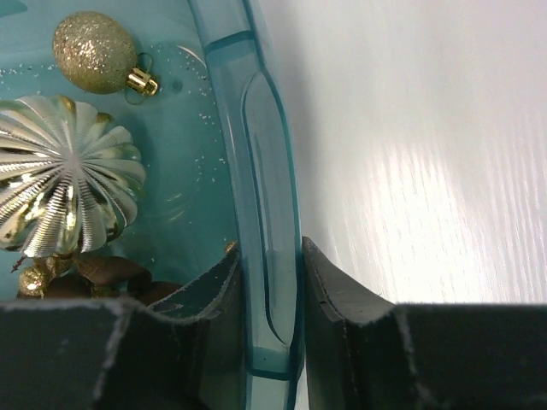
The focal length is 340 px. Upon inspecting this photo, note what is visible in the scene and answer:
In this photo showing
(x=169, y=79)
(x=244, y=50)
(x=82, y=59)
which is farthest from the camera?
(x=169, y=79)

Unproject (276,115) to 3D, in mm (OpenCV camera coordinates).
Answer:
(0, -32, 116)

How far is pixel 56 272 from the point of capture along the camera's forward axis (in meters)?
0.157

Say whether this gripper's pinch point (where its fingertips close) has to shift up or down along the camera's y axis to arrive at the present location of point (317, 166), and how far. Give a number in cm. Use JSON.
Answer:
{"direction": "up", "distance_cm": 3.9}

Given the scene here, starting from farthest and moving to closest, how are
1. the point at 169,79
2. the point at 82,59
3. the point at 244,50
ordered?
the point at 169,79
the point at 82,59
the point at 244,50

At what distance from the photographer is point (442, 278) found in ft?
0.569

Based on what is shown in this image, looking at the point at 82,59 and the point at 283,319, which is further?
the point at 82,59

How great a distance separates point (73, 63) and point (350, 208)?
14.8 cm

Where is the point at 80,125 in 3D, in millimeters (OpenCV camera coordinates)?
(-85, -35, 143)

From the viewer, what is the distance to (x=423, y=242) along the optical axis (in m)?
0.173

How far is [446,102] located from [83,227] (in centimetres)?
17.7

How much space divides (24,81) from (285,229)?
17.2 centimetres

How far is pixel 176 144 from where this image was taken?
0.574ft

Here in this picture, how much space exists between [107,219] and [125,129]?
0.145ft

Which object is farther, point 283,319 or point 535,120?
point 535,120

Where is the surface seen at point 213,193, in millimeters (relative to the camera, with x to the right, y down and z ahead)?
(-34, -7, 176)

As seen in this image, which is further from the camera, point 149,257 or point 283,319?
point 149,257

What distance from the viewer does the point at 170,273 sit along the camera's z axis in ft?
0.601

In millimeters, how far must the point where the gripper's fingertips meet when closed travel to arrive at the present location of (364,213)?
56

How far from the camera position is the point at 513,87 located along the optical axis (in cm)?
15.5

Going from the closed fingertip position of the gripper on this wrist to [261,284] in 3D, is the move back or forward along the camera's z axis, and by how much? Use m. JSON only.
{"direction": "back", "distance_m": 0.036}

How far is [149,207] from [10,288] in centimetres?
9.7

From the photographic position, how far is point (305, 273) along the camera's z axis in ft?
0.348

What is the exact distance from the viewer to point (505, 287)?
0.169m

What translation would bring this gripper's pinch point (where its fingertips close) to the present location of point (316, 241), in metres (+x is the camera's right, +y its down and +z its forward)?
(0.023, 0.002, 0.033)

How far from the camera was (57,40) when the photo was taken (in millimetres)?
147
